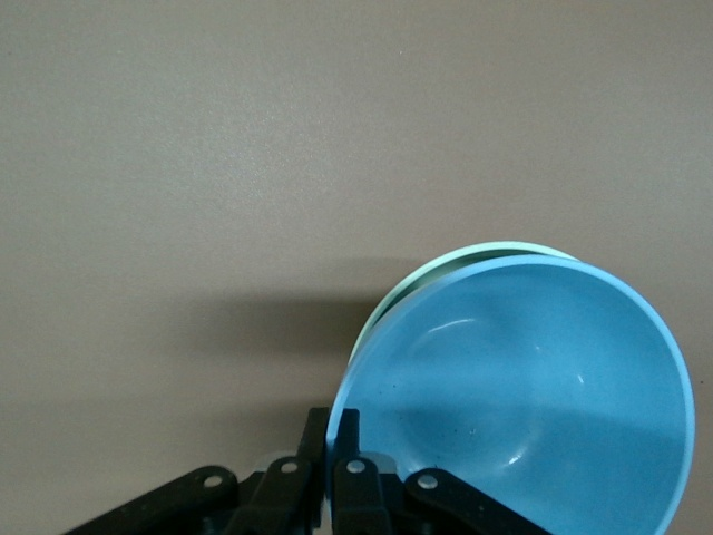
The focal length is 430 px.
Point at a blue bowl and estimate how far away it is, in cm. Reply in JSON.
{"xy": [526, 376], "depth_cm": 19.6}
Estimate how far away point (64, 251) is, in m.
0.205
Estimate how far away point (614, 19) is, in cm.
22.1
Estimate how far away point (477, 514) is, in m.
0.097
